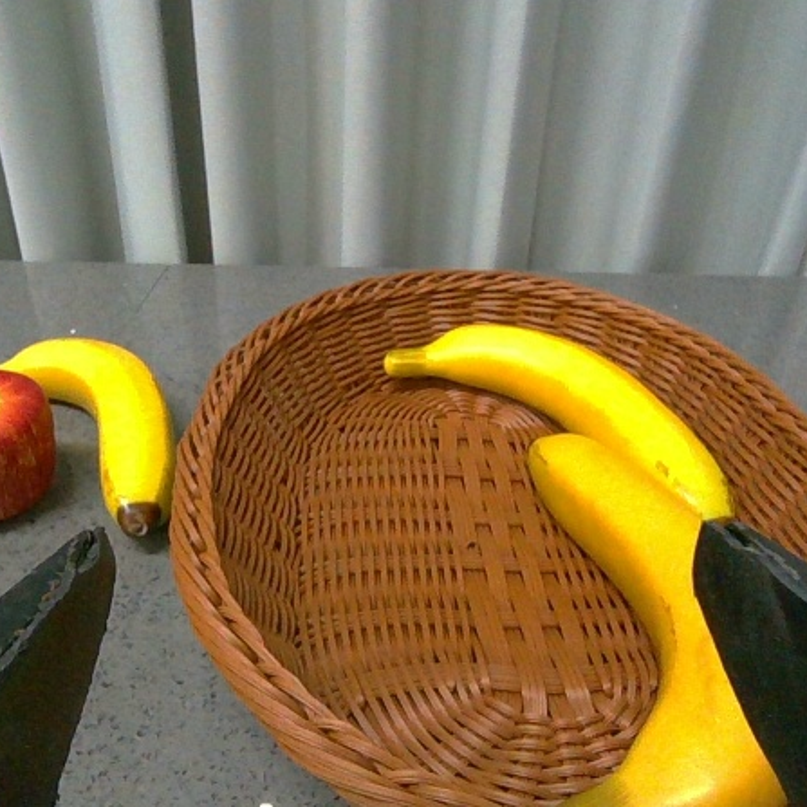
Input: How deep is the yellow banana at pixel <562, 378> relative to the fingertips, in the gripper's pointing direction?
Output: ~24.8cm
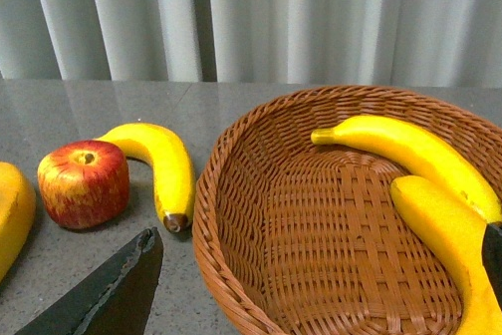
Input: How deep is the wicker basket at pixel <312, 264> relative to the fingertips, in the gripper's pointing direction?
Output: ~12.9cm
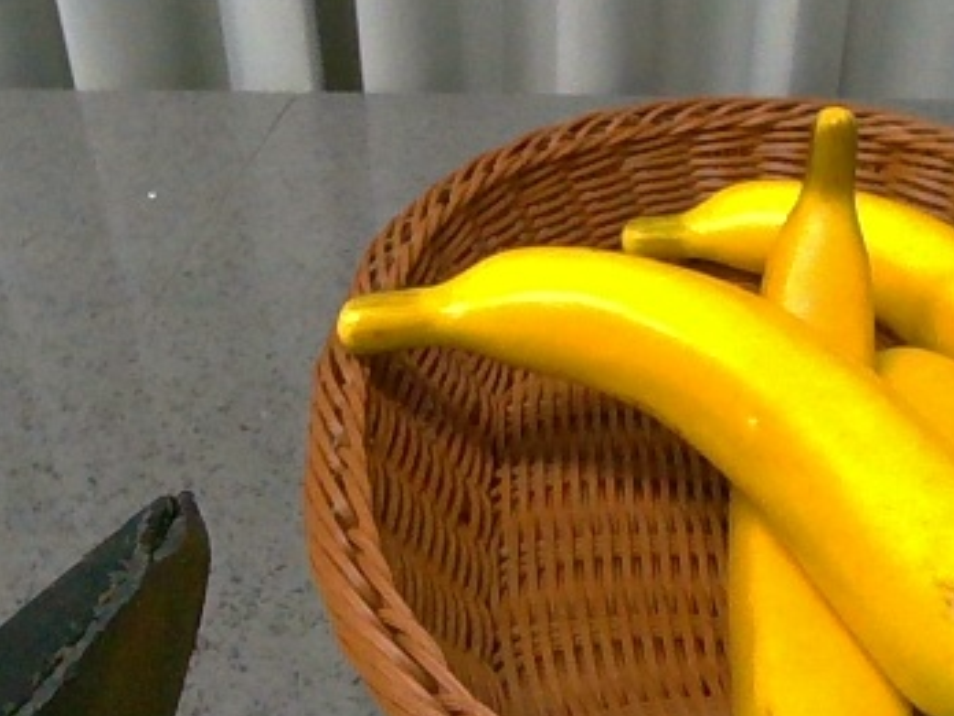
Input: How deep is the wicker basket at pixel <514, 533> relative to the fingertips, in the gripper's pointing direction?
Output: ~15.4cm
